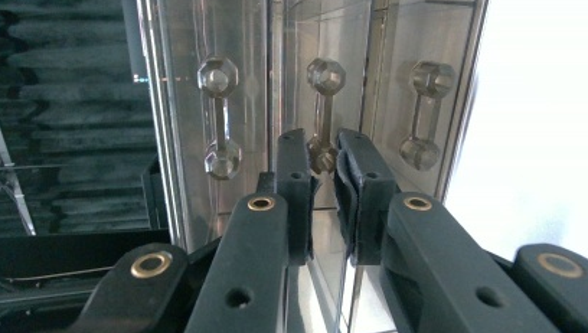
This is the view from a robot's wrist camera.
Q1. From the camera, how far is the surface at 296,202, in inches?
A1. Roughly 3.1 inches.

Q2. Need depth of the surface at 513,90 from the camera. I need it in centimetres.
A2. 9.5 centimetres or so.

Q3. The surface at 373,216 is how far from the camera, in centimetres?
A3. The surface at 373,216 sits about 8.0 centimetres away.

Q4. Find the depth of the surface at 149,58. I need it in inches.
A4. Around 3.6 inches.

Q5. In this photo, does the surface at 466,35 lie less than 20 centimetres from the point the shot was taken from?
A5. Yes.

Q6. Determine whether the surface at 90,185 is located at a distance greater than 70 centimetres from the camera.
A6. Yes.

